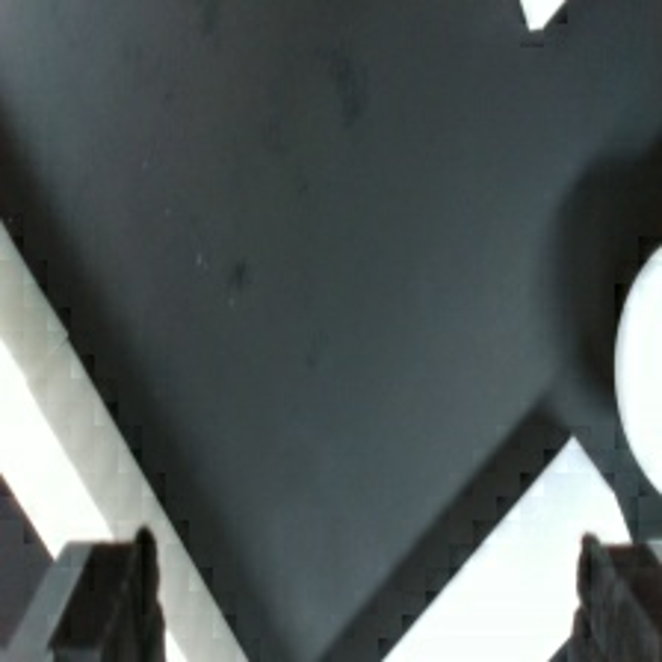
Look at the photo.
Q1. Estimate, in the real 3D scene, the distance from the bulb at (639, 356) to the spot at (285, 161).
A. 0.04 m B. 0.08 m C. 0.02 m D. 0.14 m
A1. D

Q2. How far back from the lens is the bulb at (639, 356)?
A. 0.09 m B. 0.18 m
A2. B

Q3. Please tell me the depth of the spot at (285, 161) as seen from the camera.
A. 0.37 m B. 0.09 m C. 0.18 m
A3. C

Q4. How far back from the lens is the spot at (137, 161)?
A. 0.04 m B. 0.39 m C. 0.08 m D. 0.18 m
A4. D

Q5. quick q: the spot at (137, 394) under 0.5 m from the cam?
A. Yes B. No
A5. A

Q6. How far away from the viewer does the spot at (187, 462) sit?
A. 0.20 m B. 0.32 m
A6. A

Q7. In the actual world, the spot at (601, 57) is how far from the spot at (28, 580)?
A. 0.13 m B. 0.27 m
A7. B

